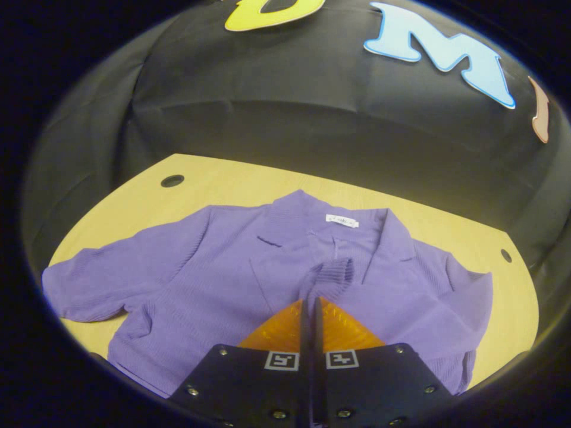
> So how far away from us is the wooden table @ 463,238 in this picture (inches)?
10.6 inches
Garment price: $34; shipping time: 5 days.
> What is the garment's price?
The garment's price is $34.
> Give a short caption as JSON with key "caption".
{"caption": "A robot gripper over a purple collared garment laid on a table"}
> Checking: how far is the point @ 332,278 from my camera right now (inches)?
6.7 inches
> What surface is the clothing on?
A light wood-coloured table
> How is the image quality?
Slightly soft, with fisheye distortion and dark corners
